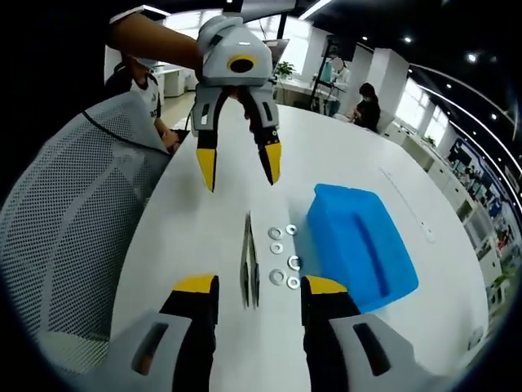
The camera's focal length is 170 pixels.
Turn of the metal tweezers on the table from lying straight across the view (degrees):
88
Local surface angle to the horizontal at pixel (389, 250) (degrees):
85
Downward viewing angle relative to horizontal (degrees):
43
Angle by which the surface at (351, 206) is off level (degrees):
85
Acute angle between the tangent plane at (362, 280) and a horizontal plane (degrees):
0
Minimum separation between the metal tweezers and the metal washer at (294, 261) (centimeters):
3
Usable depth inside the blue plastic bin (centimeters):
5
